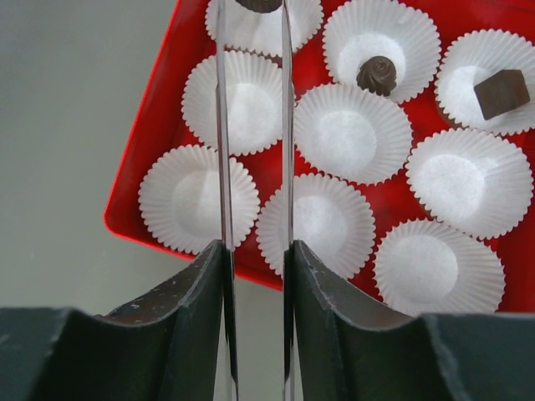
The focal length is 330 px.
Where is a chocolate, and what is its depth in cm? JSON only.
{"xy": [502, 92], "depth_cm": 21.4}
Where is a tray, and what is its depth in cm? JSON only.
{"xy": [160, 129], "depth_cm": 21.6}
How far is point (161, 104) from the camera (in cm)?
20.7
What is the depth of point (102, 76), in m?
0.260
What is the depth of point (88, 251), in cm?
24.7
